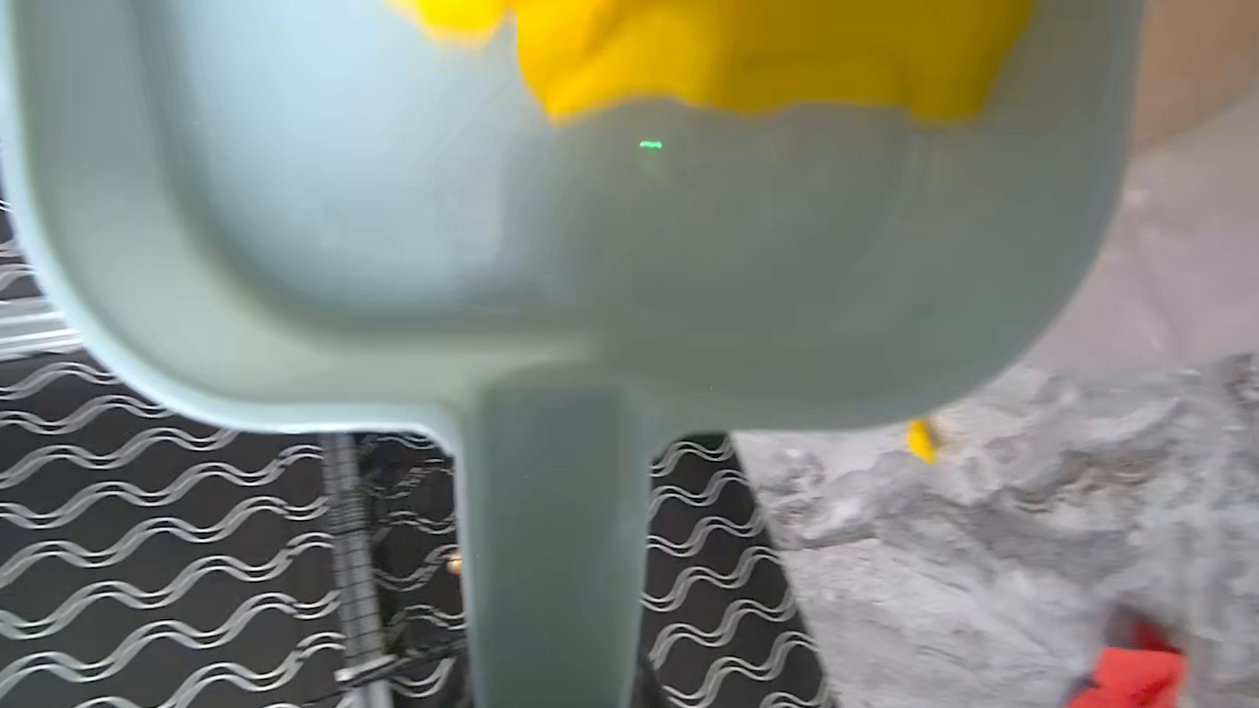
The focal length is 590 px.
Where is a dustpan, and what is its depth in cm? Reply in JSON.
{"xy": [319, 231], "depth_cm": 7.3}
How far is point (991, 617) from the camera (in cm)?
37.6
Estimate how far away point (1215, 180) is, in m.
0.252
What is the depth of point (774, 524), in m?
0.568
